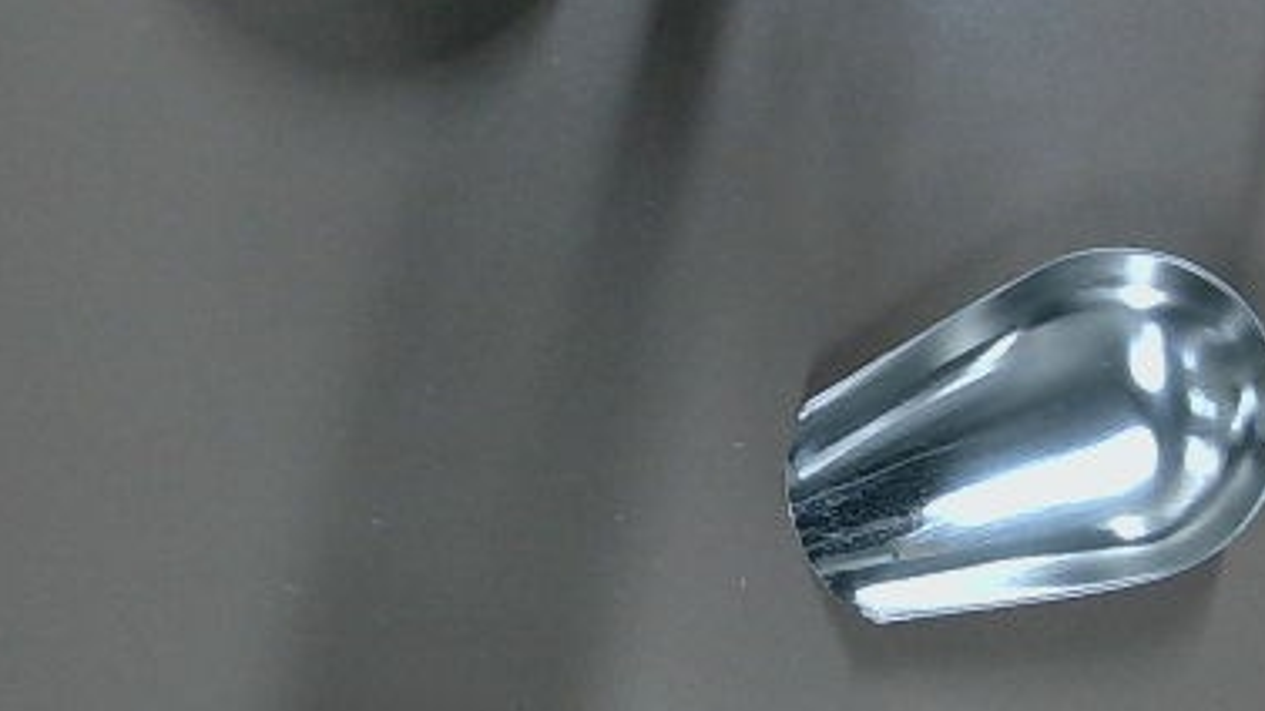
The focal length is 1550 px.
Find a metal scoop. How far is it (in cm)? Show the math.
Pixel: (1078, 437)
Edges: (1170, 257), (1223, 547)
Size in the image = sqrt((1223 - 1170)**2 + (547 - 257)**2) = 295 px
True size ~ 8.5 cm
Depth = focal length * true size / size in the image = 1550 * 8.5 / 295 = 44.7 cm
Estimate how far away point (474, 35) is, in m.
0.493
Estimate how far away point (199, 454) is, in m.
0.481
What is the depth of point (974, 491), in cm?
46.6
